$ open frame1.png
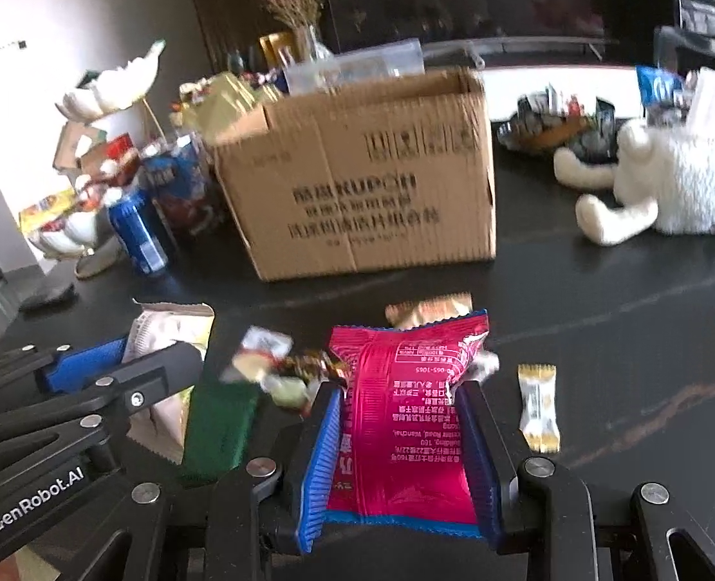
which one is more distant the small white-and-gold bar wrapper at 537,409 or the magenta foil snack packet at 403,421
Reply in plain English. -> Of the small white-and-gold bar wrapper at 537,409 and the magenta foil snack packet at 403,421, the one with the larger depth is the small white-and-gold bar wrapper.
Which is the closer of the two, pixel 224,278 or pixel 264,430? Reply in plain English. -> Measured from the camera, the closer of pixel 224,278 and pixel 264,430 is pixel 264,430.
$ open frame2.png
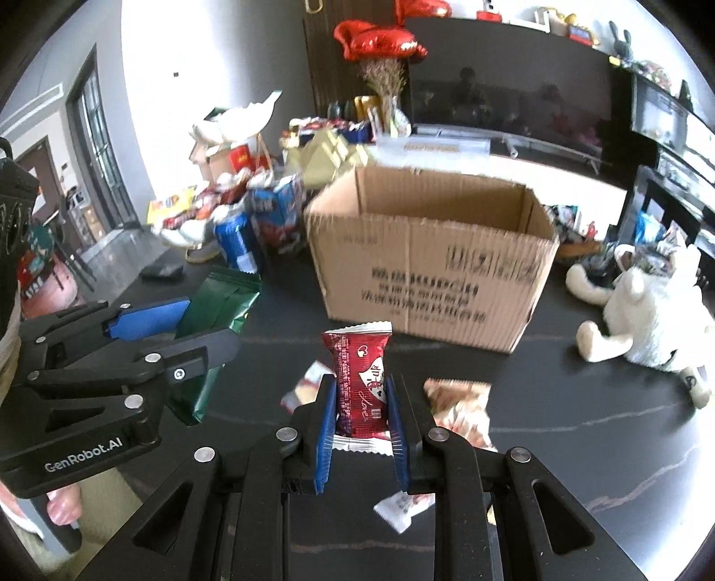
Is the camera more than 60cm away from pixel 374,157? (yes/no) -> no
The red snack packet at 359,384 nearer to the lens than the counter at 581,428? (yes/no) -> yes
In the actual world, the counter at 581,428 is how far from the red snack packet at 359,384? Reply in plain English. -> The distance of the counter at 581,428 from the red snack packet at 359,384 is about 26.7cm.
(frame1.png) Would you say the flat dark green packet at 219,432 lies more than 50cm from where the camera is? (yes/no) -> no
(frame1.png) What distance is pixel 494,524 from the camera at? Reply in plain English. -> Pixel 494,524 lies at roughly 6.1cm from the camera.
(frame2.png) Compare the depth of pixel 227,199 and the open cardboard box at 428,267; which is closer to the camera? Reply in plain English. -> Of pixel 227,199 and the open cardboard box at 428,267, the lower depth value goes to the open cardboard box at 428,267.
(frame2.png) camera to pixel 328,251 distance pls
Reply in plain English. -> Pixel 328,251 is at a depth of 26.6cm.
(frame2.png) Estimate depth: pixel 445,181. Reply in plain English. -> Relative to the camera, pixel 445,181 sits at a depth of 31.0cm.
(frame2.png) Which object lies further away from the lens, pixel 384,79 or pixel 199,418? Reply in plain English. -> Comparing pixel 199,418 and pixel 384,79, the more distant object is pixel 384,79.
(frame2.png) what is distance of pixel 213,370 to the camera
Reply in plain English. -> The range from the camera to pixel 213,370 is 12.1cm.
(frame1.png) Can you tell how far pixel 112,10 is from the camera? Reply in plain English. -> Measured from the camera, pixel 112,10 is 195.9cm away.
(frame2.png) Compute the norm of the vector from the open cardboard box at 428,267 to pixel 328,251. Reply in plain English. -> The Euclidean distance from the open cardboard box at 428,267 to pixel 328,251 measures 9.8cm.
